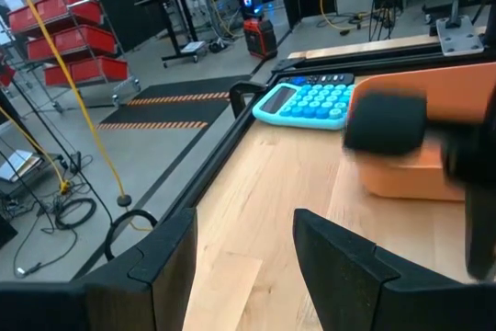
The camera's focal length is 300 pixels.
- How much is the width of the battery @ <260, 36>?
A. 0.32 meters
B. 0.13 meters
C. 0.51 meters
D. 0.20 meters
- A.
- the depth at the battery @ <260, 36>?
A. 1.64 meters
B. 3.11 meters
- B.
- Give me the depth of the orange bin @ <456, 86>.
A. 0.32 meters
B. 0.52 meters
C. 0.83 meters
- A.
